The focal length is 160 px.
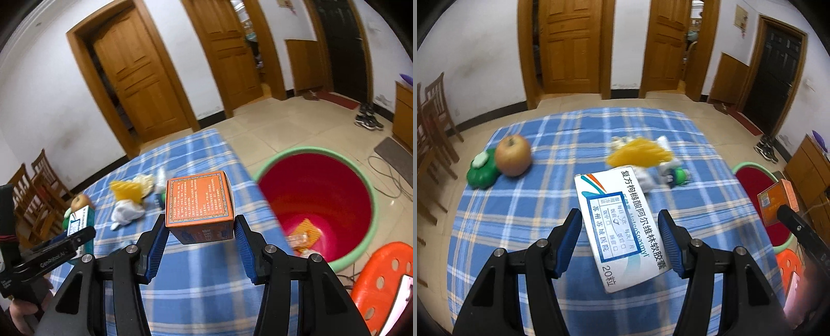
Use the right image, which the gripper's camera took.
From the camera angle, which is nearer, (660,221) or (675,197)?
(660,221)

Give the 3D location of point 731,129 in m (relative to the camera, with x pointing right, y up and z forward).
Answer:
(1.378, 0.515, 1.584)

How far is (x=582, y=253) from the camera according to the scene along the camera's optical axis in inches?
6.49

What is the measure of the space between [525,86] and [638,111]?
164.6 cm

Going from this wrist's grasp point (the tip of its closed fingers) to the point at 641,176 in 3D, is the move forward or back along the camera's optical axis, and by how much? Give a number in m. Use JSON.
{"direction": "forward", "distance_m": 0.062}

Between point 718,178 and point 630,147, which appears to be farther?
point 718,178

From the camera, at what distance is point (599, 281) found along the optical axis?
0.471ft

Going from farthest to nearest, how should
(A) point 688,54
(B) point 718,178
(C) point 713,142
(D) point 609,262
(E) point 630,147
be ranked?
(A) point 688,54 → (C) point 713,142 → (B) point 718,178 → (E) point 630,147 → (D) point 609,262

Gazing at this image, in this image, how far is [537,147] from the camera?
0.926ft

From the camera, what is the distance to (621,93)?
68.12 inches

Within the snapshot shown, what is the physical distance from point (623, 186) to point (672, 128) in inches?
11.35

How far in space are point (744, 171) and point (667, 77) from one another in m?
2.24

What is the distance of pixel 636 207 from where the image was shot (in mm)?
112

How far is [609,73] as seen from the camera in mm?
1514

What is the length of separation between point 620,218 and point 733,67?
2.76m

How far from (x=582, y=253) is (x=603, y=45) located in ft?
5.99

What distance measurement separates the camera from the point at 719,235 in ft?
0.61

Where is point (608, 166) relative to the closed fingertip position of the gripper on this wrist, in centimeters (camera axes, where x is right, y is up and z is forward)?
(-2.1, 4.3, 13.2)

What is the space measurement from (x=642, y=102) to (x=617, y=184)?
1842mm

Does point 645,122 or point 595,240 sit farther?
point 645,122

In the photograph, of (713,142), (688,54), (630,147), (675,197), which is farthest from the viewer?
(688,54)

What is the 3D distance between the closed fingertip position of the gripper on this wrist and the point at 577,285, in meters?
0.10

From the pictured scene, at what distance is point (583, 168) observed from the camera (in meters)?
0.26

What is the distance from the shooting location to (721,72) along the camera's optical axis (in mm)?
1653

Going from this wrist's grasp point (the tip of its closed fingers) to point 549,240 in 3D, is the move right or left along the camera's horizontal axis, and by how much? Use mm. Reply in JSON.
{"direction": "left", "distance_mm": 41}

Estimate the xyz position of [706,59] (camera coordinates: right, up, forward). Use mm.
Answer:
(1143, 1506, 1528)

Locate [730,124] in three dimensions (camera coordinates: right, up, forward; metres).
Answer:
(1.432, 0.608, 1.672)
